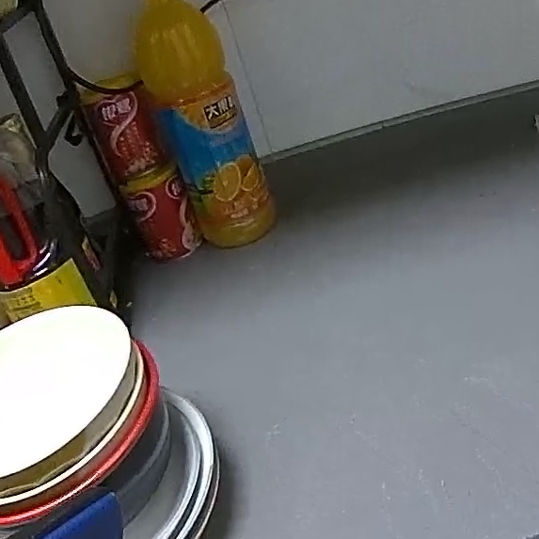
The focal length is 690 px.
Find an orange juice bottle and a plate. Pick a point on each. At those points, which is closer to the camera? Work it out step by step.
Orange juice bottle: pixel (182, 59), depth: about 58.1 cm
Plate: pixel (176, 505), depth: about 40.3 cm
Comparison: 40.3 < 58.1
Closer to the camera: plate
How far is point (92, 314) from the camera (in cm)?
42.7
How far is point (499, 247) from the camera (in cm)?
58.9
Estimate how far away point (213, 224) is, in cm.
68.3
